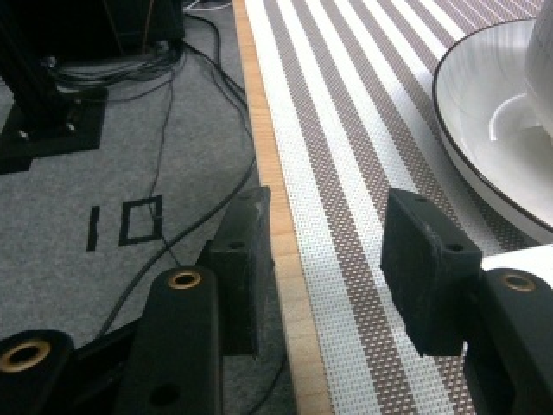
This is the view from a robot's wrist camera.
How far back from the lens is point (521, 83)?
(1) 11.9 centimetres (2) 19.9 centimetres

2

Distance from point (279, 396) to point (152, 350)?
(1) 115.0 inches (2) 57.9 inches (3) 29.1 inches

3

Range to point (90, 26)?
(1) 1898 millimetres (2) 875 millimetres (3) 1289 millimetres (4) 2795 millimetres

3

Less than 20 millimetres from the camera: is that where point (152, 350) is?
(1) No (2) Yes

1

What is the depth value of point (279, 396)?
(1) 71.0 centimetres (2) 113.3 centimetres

1

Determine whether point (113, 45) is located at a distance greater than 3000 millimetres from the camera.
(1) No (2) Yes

1

